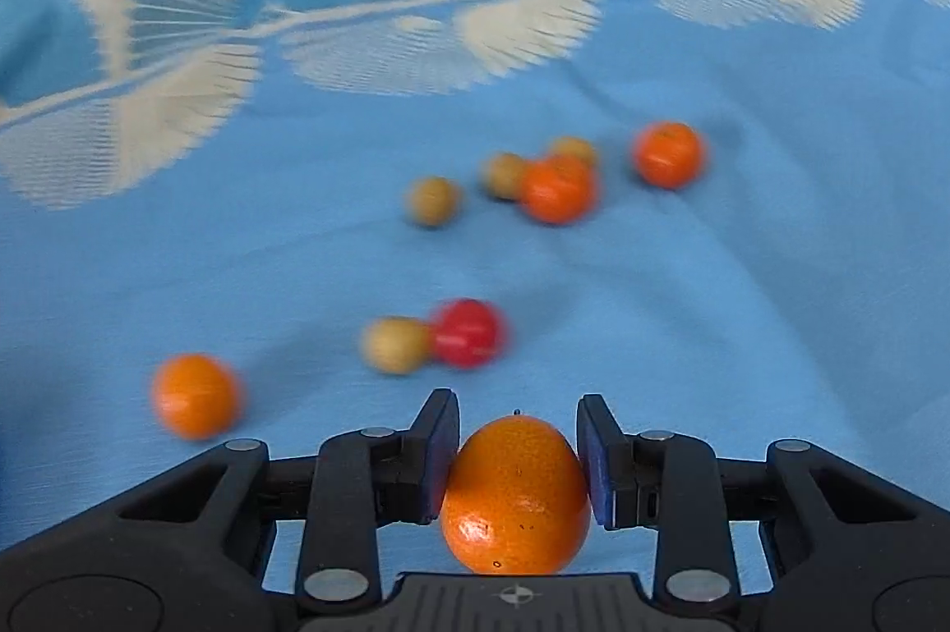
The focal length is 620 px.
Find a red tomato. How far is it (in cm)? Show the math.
Position in the image: (468, 329)
Edge pixels: (434, 333), (504, 333)
Apparent size = 504 - 434 = 70 px
Real size: about 2.8 cm
Distance = focal length * real size / apparent size = 620 * 2.8 / 70 = 24.8 cm
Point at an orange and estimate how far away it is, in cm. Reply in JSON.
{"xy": [194, 392], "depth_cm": 22.0}
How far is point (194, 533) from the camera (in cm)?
6.4
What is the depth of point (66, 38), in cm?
40.9
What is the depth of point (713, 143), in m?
0.340
